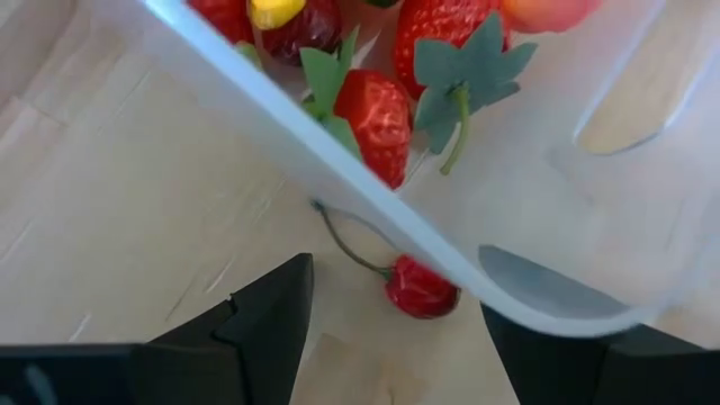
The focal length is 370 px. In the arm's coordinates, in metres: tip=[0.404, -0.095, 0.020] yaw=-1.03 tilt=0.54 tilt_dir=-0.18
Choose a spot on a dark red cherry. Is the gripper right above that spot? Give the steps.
Dark red cherry: pixel (422, 287)
Where the gripper would land: (396, 269)
Error right in the picture: about 0.006 m
Error up in the picture: about -0.005 m
Picture right, in the arm's axes = (cos(yaw), sin(yaw)) = (cos(-1.03), sin(-1.03)) = (0.515, -0.857)
Picture up, in the arm's axes = (-sin(yaw), cos(yaw)) = (0.857, 0.515)
Move = error right * picture right + error up * picture up = 0.006 * (0.515, -0.857) + (-0.005) * (0.857, 0.515) = (-0.001, -0.008) m
Target = tip + move = (0.404, -0.095) + (-0.001, -0.008) = (0.403, -0.103) m
Distance to move = sqrt((-0.001)^2 + (-0.008)^2) = 0.008 m
Lined up (within 0.02 m)? 0.008 < 0.02, so yes
